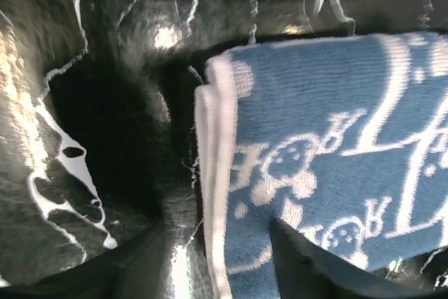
need to line the fingers up with the navy towel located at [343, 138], which way, left or right? Right.
How far forward of the tool tip is the navy towel, along the tool axis? 0.9 in.
